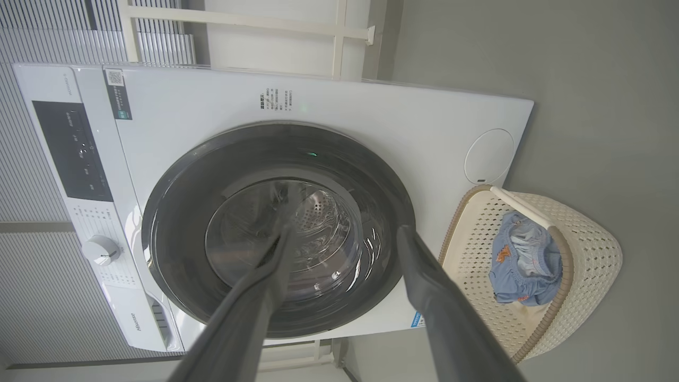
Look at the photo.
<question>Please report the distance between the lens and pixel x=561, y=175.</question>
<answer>Approx. 16.6 inches</answer>
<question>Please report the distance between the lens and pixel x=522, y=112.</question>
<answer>Approx. 17.6 inches</answer>
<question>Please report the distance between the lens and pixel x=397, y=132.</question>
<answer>Approx. 16.6 inches</answer>
